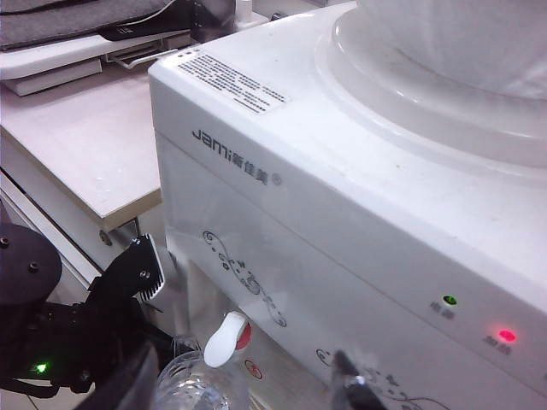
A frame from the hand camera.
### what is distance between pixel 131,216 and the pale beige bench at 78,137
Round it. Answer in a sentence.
Measured in 3D, the distance from pixel 131,216 to the pale beige bench at 78,137 is 15 cm.

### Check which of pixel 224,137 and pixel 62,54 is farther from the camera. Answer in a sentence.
Between pixel 224,137 and pixel 62,54, the greater distance from the camera belongs to pixel 62,54.

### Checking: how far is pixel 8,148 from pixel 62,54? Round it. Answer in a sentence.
Pixel 8,148 and pixel 62,54 are 16 cm apart.

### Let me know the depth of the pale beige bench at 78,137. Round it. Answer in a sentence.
Seen from the camera, the pale beige bench at 78,137 lies at a depth of 50 cm.

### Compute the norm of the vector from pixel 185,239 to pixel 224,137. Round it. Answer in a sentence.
The 3D distance between pixel 185,239 and pixel 224,137 comes to 12 cm.

